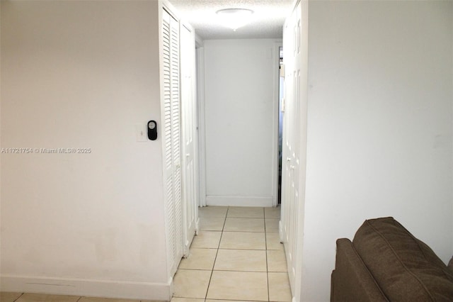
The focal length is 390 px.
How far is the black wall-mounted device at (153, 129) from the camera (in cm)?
250.6
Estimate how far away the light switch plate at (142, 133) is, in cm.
254.5
